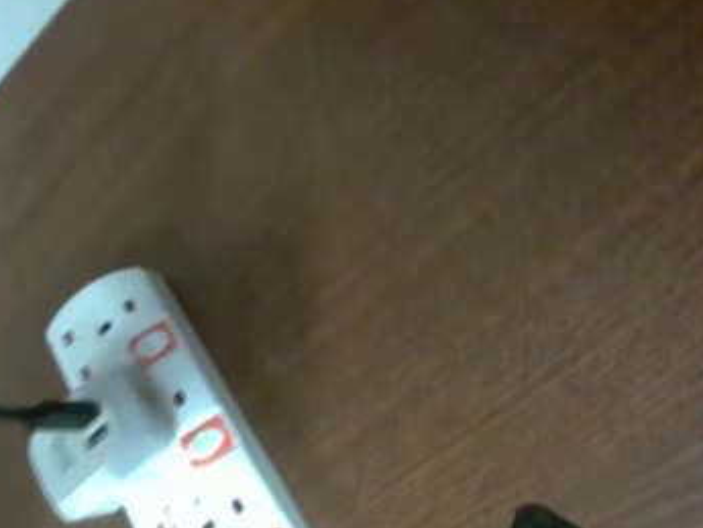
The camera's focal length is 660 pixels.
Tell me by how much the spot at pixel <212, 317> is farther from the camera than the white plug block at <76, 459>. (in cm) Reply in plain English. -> In this image, the spot at pixel <212, 317> is behind the white plug block at <76, 459> by roughly 6.1 cm.
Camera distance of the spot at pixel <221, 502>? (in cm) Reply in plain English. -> The depth at the spot at pixel <221, 502> is 27.5 cm.
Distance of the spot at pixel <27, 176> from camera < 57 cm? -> Yes.
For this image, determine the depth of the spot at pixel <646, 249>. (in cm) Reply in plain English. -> The image puts the spot at pixel <646, 249> at a depth of 26.8 cm.
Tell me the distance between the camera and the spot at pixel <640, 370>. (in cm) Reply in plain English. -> Measured from the camera, the spot at pixel <640, 370> is 26.0 cm away.
